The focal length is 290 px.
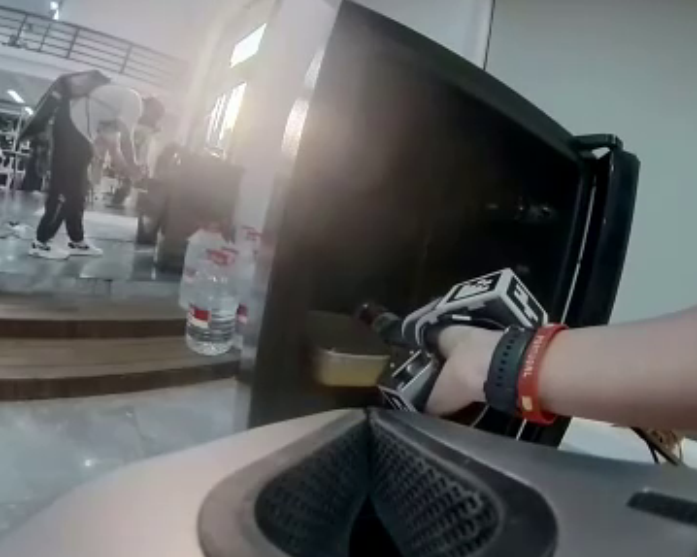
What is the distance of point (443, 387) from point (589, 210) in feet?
1.111

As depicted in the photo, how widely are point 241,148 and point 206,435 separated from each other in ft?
9.437

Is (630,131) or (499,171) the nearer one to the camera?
(499,171)

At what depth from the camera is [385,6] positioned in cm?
172.3

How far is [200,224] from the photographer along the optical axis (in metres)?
2.231

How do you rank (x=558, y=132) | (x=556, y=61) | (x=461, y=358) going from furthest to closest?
(x=556, y=61), (x=558, y=132), (x=461, y=358)

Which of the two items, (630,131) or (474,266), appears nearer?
(474,266)

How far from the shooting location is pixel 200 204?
219.3cm

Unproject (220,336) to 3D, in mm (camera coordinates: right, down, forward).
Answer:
(-694, 317, 1528)

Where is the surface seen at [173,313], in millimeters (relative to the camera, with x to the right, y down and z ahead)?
(-1058, 216, 1653)

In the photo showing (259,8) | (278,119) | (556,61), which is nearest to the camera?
(556,61)

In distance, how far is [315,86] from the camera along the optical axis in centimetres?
21.0

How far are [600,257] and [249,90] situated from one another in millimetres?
3893

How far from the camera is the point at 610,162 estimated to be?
0.297 m

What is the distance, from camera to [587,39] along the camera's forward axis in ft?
3.382

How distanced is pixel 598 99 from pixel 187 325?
2.504 m

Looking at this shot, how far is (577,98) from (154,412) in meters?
2.568

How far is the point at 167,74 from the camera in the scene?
3.631 meters

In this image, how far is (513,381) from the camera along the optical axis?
18.1cm

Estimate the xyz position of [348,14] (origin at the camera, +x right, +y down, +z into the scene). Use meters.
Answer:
(-0.003, -0.233, 0.206)

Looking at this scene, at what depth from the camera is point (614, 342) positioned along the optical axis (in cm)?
14.4

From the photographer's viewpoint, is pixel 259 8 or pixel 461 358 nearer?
pixel 461 358

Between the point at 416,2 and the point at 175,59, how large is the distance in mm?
4121
